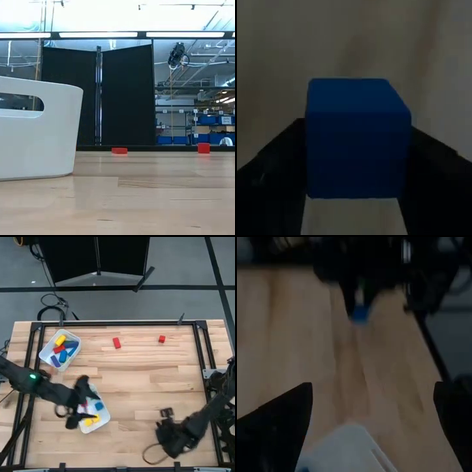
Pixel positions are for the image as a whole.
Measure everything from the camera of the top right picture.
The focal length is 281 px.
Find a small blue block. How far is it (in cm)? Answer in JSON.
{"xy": [356, 131], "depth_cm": 8.0}
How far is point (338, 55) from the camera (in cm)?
13.9
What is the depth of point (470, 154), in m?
0.156
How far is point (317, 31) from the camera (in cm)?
13.6
